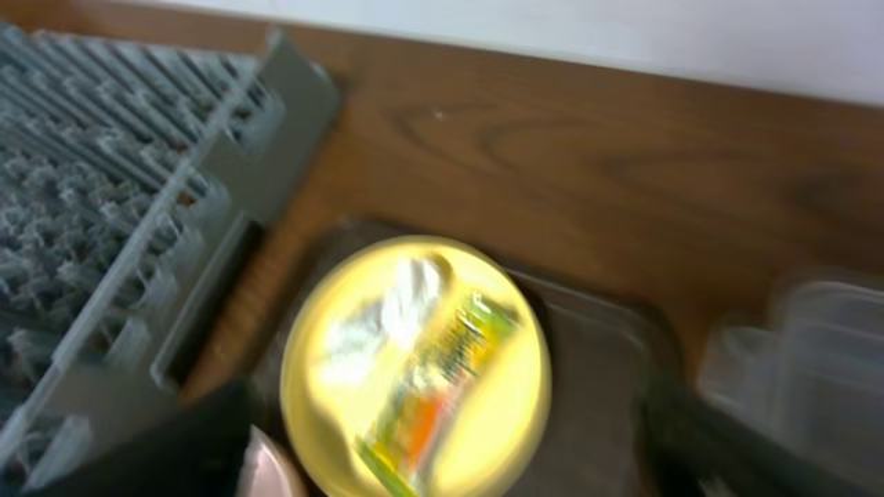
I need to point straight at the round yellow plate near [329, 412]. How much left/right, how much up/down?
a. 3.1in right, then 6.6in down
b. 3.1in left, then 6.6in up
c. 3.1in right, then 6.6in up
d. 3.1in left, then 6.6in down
d
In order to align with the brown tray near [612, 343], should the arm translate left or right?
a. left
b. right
b
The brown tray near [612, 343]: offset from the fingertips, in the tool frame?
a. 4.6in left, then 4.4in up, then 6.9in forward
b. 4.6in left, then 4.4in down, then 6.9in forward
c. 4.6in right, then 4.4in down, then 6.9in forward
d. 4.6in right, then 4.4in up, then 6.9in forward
c
